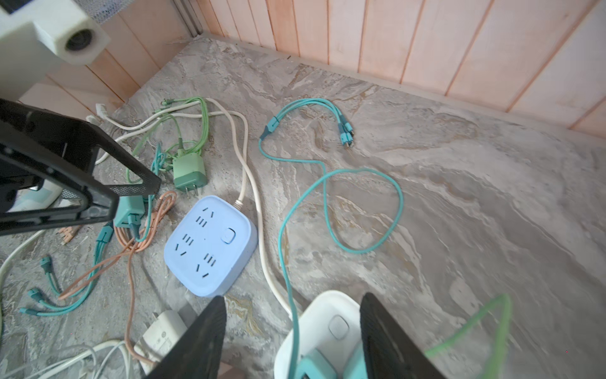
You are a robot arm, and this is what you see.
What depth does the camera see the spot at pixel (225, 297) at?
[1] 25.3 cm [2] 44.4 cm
[1] 25.3 cm

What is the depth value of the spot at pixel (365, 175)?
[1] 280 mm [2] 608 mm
[1] 280 mm

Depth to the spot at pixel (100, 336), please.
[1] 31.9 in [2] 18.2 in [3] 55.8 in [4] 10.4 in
[4] 10.4 in

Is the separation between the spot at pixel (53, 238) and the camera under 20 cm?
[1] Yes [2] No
[2] No

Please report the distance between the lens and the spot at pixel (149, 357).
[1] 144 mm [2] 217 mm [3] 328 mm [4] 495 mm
[2] 217 mm

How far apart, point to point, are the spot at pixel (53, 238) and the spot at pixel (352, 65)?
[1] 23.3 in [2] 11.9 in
[1] 23.3 in

